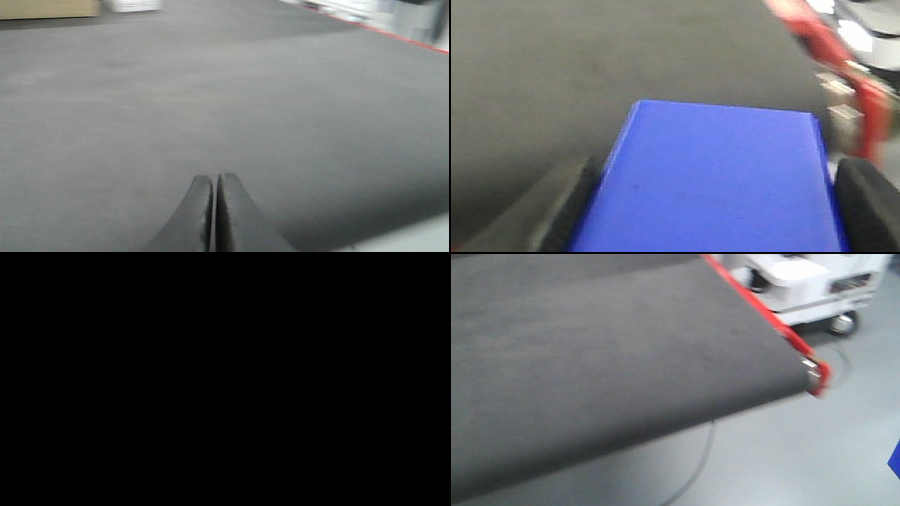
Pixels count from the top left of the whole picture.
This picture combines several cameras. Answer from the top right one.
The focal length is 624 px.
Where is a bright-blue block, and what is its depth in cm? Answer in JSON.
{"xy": [712, 232], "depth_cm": 9.5}
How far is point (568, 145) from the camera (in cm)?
52.7
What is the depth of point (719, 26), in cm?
67.9
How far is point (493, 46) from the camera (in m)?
0.657
